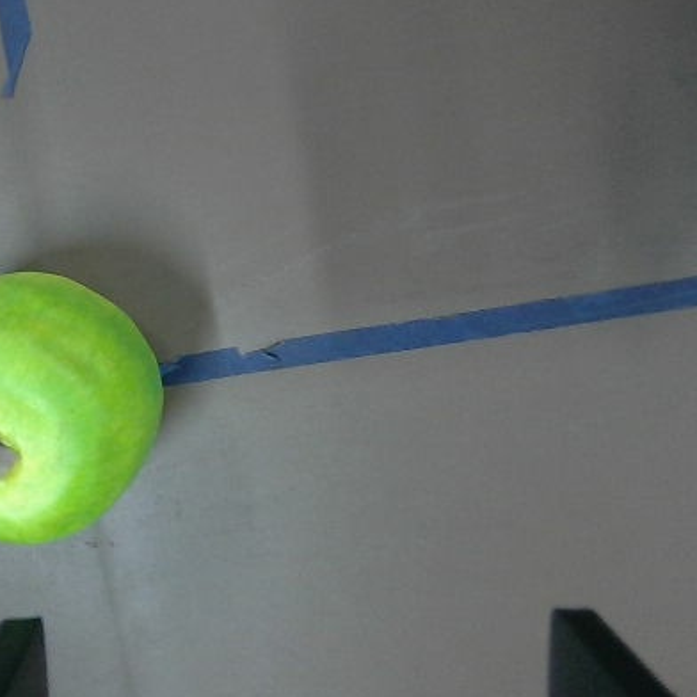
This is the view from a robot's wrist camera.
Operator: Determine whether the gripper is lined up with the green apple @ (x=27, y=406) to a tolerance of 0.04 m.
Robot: No
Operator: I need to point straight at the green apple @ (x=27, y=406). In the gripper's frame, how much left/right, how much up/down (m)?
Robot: 0.068 m left, then 0.033 m up
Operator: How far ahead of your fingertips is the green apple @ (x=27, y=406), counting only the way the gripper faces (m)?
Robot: 0.067 m
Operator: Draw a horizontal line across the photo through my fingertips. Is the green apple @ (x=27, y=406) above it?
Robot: Yes
